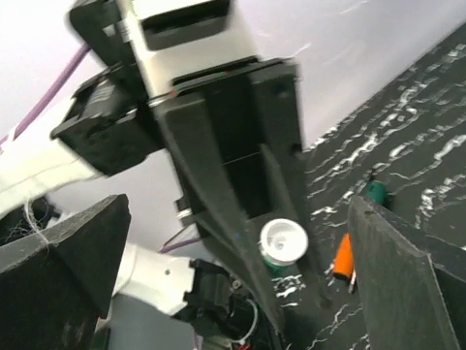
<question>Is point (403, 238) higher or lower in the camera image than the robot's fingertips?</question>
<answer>Lower.</answer>
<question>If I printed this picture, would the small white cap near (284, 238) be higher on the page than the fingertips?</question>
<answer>No.</answer>
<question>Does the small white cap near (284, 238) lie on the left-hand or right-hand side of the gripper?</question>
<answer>Right.</answer>
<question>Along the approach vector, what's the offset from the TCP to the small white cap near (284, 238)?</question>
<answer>12 mm.</answer>
